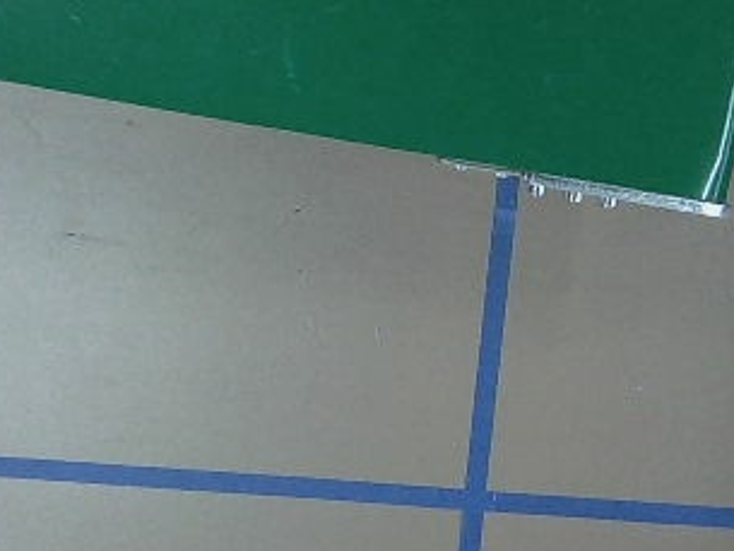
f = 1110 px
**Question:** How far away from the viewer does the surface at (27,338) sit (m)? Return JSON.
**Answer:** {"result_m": 0.512}

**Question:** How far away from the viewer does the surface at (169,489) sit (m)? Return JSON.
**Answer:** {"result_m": 0.527}

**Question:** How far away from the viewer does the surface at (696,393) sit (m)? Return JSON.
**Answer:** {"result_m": 0.512}

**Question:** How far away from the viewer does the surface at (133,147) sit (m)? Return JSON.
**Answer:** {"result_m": 0.492}

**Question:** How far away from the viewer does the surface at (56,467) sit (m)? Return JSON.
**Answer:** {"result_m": 0.526}

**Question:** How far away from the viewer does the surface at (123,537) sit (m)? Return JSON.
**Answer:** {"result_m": 0.533}

